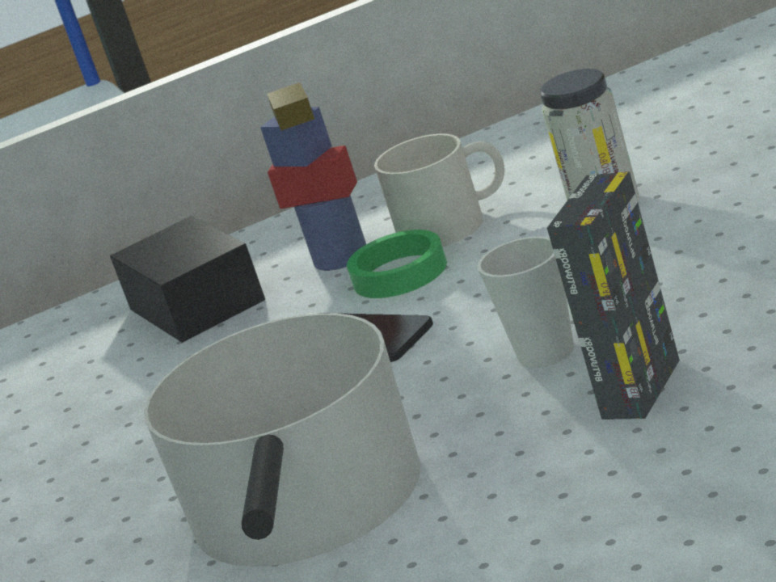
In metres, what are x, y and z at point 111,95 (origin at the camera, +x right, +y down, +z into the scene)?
(-0.515, -0.363, 3.905)

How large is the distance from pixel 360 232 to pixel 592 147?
0.27 metres

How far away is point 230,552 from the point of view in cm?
164.4

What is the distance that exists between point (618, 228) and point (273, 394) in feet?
1.11

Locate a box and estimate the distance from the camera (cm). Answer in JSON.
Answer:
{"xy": [614, 295], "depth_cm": 162.6}

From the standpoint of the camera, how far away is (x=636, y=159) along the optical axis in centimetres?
213.8

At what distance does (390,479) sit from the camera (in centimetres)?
164.2

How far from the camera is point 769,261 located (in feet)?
6.07

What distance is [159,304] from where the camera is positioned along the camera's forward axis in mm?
2064

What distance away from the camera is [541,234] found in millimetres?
1990

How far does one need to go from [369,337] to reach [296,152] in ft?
1.32

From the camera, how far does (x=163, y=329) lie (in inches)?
82.41

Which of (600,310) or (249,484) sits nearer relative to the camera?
(249,484)

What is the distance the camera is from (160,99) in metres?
2.29

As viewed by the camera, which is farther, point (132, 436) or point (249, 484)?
point (132, 436)

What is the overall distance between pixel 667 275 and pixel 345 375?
1.060 feet

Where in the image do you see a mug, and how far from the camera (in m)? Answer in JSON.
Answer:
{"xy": [435, 185], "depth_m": 2.058}

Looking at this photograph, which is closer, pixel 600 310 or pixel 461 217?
pixel 600 310

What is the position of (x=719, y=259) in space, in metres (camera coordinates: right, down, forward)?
(0.297, -0.028, 1.881)
